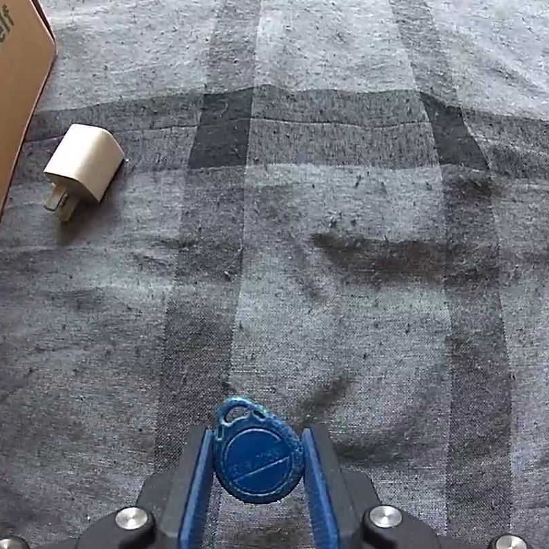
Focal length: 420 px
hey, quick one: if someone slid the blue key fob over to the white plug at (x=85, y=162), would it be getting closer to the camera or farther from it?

Farther

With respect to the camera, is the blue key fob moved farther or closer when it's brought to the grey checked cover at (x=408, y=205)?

Farther

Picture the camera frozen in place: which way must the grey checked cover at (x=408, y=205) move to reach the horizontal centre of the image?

Left

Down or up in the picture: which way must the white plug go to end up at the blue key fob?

Down

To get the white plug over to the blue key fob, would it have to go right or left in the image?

Right

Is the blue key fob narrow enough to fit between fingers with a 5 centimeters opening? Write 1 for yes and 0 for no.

1

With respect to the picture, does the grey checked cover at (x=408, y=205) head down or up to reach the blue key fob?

Down

